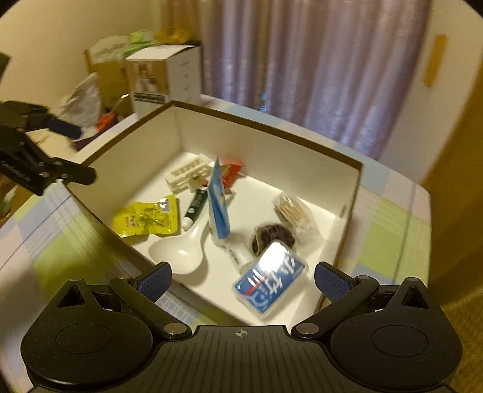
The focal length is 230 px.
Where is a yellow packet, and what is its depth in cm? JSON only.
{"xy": [145, 219], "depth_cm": 32.6}
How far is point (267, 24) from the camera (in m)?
0.978
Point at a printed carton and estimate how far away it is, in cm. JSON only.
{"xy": [164, 79], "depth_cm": 40.3}
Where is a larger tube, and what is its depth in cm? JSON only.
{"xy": [219, 206], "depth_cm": 24.7}
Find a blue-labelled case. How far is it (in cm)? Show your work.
Location: (270, 283)
Endpoints: (246, 304), (292, 252)
Span in pixels = √((292 − 246)² + (304 − 252)²) = 69 px
Physical span ≈ 8.2 cm
Depth = focal length × physical span / span in pixels = 230 × 8.2 / 69 = 27.3 cm
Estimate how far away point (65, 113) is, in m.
0.833
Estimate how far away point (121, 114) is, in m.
1.045
